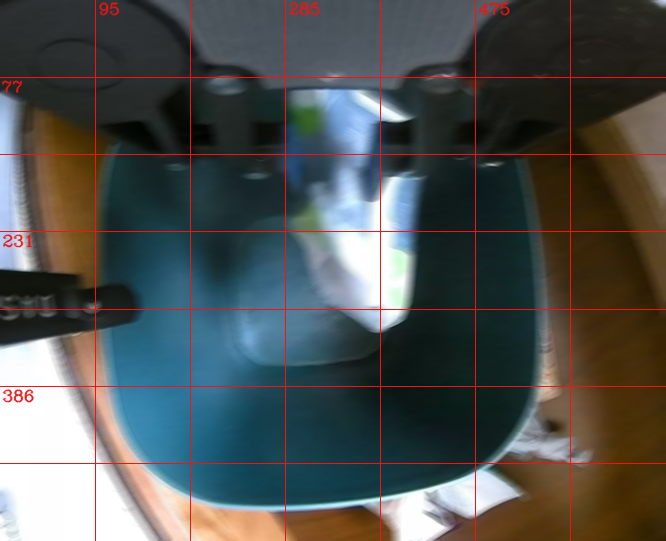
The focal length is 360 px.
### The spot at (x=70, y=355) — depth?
roughly 20.5 cm

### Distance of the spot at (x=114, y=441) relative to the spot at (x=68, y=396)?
roughly 4.5 cm

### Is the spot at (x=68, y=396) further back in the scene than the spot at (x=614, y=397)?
nope

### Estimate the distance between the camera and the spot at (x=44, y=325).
roughly 8.7 cm

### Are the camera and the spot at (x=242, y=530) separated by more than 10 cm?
yep

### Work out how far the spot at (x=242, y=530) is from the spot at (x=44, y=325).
roughly 23.2 cm

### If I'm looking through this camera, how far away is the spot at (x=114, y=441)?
roughly 19.7 cm

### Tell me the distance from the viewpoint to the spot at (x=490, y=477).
roughly 32.9 cm

